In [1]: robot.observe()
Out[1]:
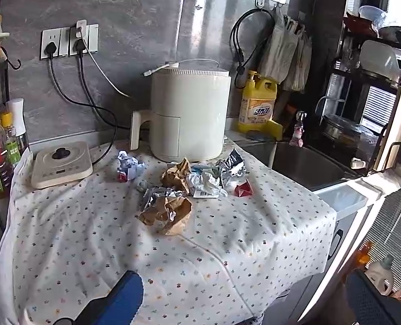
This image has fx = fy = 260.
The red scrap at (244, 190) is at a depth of 0.586 metres.
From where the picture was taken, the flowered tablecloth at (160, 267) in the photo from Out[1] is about 0.368 metres away.
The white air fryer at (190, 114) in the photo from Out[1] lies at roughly 0.640 metres from the camera.
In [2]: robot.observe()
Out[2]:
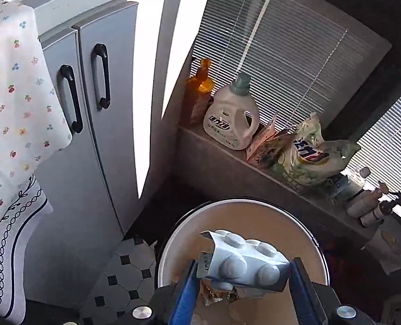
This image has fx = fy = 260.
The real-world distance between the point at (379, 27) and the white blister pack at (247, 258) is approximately 0.628 metres.
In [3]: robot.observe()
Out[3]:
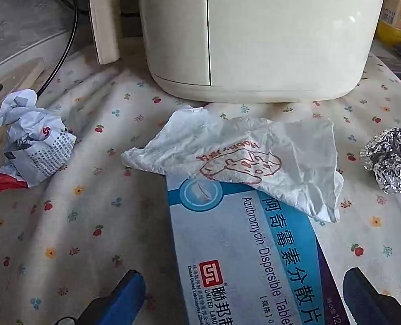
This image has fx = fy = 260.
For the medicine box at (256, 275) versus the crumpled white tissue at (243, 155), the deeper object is the crumpled white tissue.
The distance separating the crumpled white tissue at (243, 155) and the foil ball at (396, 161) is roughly 0.095 metres.
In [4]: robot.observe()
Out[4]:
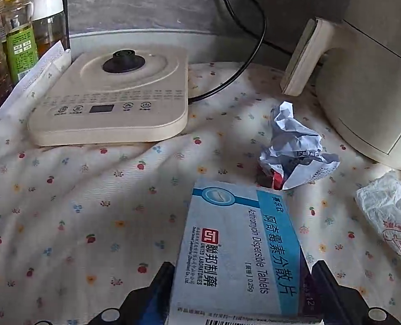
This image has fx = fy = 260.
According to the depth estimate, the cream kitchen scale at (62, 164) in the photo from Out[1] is 0.617 metres from the camera.
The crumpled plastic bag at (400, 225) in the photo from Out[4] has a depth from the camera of 0.185 metres.
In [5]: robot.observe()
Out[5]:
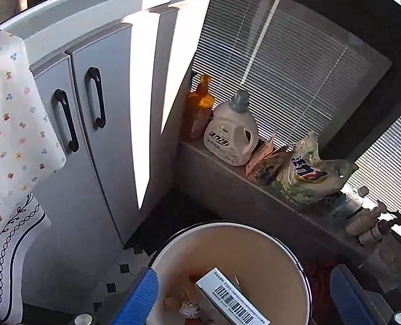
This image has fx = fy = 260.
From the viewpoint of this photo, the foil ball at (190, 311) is 0.438 metres away.
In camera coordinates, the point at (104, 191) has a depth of 0.572 metres.
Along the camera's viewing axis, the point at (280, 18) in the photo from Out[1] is 0.852 metres out.
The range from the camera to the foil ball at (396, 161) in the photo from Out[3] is 0.120 metres.
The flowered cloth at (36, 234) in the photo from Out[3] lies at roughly 0.138 metres from the camera.
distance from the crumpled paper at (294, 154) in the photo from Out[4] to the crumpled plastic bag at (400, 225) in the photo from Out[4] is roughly 0.136 metres
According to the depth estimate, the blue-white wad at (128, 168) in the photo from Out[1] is 0.578 metres from the camera.
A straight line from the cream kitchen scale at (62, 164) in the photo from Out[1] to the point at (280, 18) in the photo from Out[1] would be 0.901 metres long.
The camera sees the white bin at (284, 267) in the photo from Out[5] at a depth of 0.356 metres.
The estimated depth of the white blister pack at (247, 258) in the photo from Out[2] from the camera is 0.104 metres.
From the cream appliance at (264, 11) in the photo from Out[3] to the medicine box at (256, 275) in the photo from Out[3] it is 0.151 metres.
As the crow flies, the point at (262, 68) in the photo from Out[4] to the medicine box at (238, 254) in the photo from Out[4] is 0.327 metres.
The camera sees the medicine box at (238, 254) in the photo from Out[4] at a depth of 0.107 metres.
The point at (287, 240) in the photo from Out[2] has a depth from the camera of 0.367 metres.
